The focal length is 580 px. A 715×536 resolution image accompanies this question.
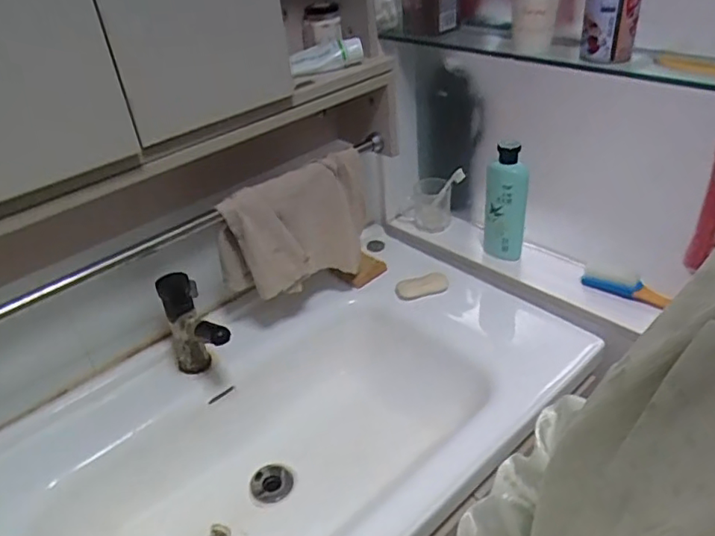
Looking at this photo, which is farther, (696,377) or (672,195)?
(672,195)

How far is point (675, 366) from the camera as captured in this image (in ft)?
0.76

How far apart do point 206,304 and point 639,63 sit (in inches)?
28.41

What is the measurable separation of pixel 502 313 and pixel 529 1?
0.50 meters

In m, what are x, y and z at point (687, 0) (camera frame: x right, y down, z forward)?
(0.406, -0.329, 0.708)

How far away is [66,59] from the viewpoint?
619mm

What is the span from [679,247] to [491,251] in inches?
11.70

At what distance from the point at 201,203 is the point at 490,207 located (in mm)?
475

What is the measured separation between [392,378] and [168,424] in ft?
1.21

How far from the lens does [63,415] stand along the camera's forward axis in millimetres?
803

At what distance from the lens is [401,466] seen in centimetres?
91.5

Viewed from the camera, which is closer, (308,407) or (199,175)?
(199,175)

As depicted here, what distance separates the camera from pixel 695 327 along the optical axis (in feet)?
0.75

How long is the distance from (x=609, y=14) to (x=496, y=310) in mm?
497

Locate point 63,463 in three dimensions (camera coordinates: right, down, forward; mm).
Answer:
(-394, 262, 773)

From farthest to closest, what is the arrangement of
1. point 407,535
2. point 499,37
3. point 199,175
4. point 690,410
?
point 499,37
point 199,175
point 407,535
point 690,410

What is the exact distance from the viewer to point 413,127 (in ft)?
3.61

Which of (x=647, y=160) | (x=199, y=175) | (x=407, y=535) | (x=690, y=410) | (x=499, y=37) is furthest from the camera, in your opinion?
(x=499, y=37)

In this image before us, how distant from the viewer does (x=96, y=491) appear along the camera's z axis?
30.78 inches

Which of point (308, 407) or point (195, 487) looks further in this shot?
point (308, 407)

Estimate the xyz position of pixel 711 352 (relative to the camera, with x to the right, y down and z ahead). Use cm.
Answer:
(13.5, 3.2, 22.0)

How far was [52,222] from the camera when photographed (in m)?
0.60

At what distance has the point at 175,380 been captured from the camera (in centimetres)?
89.1
